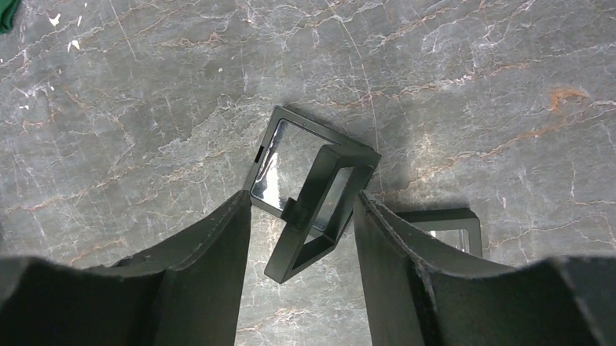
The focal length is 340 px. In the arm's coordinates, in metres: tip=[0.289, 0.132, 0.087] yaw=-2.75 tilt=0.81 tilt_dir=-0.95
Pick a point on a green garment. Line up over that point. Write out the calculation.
Green garment: at (5, 0)
Where the gripper would land: (302, 196)
Gap right in the picture ≈ -0.249 m
Gap up in the picture ≈ 0.127 m
Picture right, in the arm's axes = (cos(yaw), sin(yaw)) = (cos(-2.75), sin(-2.75)) = (-0.924, -0.382)
Picture up, in the arm's axes = (-sin(yaw), cos(yaw)) = (0.382, -0.924)
Move = gap right * picture right + gap up * picture up = -0.249 * (-0.924, -0.382) + 0.127 * (0.382, -0.924) = (0.279, -0.022) m
Target = tip + move = (0.289, 0.132) + (0.279, -0.022) = (0.568, 0.110) m
Length of the move = sqrt(0.279^2 + (-0.022)^2) = 0.280 m
Lined up before moving (within 0.02 m)? 0.280 >= 0.02, so no
